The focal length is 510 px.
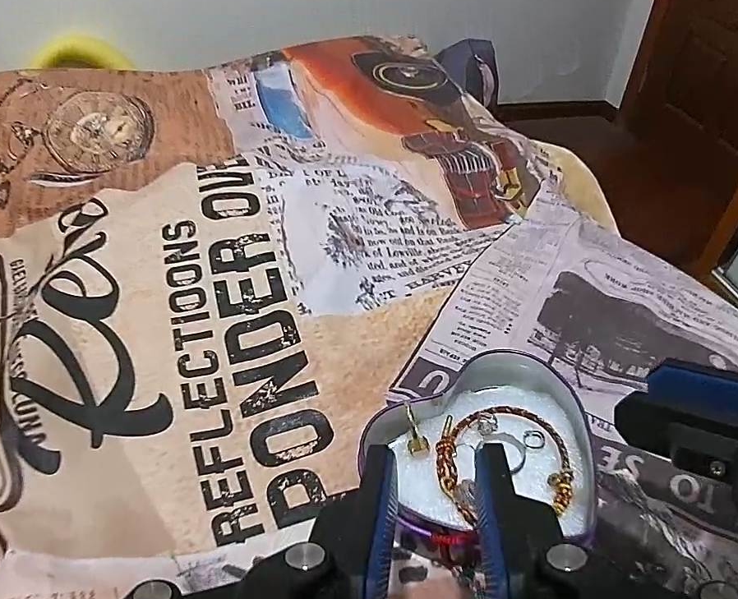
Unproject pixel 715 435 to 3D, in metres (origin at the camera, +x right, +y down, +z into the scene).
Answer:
(0.094, 0.036, 0.111)

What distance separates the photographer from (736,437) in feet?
0.347

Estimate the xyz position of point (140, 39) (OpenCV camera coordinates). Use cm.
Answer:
(-61.7, -67.9, 110.0)

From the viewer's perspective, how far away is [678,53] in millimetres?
1563

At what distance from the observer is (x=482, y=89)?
4.451ft

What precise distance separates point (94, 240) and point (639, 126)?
2187 mm

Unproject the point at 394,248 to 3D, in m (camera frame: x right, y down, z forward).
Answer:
(0.017, -0.035, 0.344)

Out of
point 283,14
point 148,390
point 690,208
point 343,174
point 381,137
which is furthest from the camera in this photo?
point 690,208

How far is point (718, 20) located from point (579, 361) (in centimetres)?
191.2

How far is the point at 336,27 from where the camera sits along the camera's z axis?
1327mm

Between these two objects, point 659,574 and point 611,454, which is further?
point 611,454

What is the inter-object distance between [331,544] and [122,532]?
0.156 metres

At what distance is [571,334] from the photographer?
281 millimetres

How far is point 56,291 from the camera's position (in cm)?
27.8

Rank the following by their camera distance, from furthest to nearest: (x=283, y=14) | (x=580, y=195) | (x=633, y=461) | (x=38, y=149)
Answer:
1. (x=283, y=14)
2. (x=580, y=195)
3. (x=38, y=149)
4. (x=633, y=461)

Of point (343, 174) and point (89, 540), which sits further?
point (343, 174)

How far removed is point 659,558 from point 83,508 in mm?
261

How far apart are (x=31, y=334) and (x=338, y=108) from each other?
18.49 inches

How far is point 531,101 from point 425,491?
1976 mm

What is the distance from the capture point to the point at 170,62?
118.4 cm

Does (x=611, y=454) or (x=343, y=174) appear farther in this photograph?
(x=343, y=174)

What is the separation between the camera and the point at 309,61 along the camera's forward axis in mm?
681

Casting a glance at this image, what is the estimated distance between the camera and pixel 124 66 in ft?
3.663
